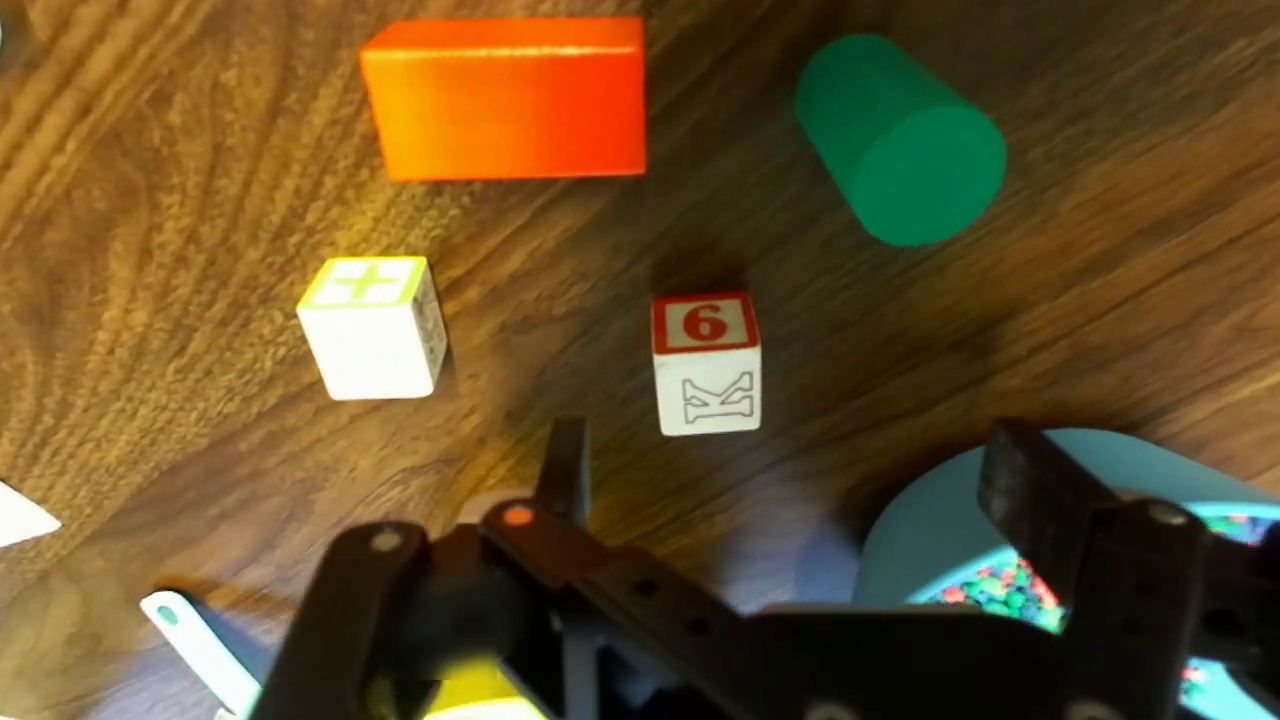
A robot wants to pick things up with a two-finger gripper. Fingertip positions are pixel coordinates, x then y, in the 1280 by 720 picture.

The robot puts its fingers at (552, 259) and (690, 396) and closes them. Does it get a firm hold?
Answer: No

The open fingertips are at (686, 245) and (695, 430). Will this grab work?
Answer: Yes

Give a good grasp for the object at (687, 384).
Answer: [[620, 349], [783, 341]]

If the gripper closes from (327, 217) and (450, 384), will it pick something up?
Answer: Yes

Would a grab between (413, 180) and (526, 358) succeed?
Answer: No

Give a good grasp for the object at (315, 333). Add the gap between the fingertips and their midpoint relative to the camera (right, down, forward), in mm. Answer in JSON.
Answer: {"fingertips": [[254, 309], [526, 320]], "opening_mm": 79, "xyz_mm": [-75, -14, 217]}

